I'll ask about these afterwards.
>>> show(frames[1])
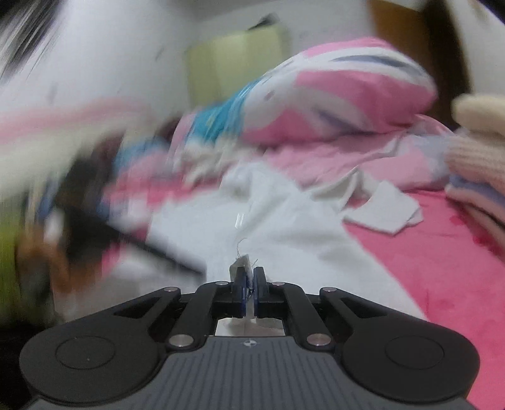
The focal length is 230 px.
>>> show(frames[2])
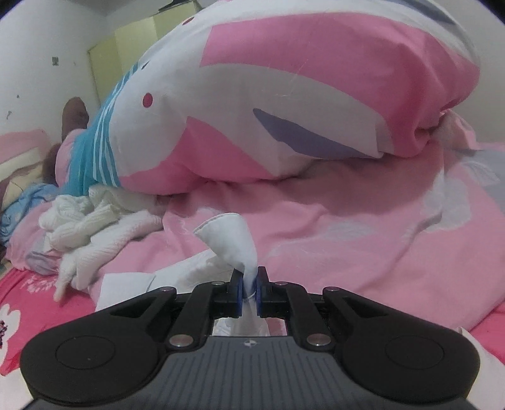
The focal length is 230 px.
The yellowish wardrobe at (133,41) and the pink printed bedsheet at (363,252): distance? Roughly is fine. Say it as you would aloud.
Two hundred two centimetres.
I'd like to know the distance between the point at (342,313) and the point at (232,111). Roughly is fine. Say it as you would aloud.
Twenty-five centimetres.
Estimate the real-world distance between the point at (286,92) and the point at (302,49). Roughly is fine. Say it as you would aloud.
Five centimetres.
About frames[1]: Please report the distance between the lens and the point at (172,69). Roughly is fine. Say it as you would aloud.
One hundred ninety-one centimetres.
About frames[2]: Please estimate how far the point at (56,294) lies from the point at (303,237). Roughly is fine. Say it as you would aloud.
Forty-six centimetres.
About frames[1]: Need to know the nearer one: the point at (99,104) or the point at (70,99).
The point at (70,99).
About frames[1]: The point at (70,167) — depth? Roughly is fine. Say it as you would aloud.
Nineteen centimetres.
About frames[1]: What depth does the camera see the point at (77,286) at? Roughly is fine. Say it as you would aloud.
Twenty-one centimetres.
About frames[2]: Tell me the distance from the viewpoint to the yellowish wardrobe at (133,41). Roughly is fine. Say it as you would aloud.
One hundred twenty-eight centimetres.
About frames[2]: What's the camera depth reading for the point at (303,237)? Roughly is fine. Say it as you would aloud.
Twenty-seven centimetres.
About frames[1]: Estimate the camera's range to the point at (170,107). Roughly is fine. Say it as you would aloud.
One hundred ninety-six centimetres.
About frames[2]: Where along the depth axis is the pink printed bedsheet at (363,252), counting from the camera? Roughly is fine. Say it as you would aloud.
Twenty-two centimetres.
